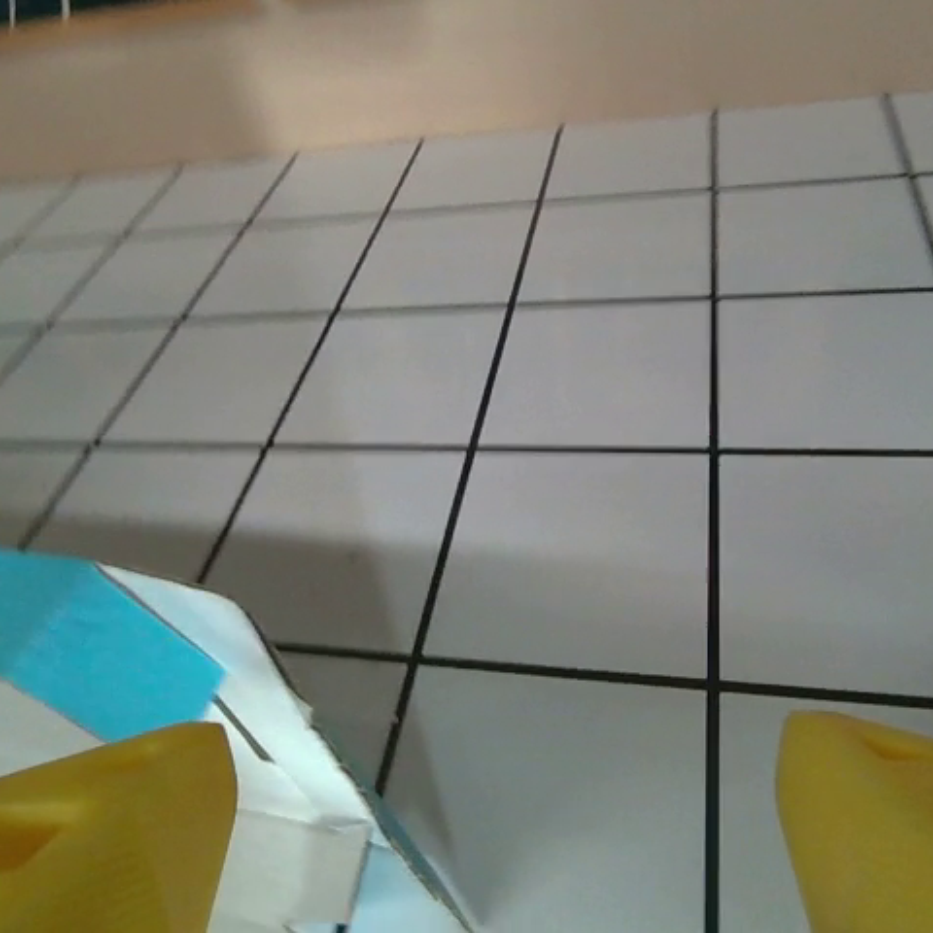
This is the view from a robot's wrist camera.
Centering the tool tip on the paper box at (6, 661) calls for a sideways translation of 0.083 meters to the left.
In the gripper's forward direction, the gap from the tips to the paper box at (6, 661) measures 0.033 meters.
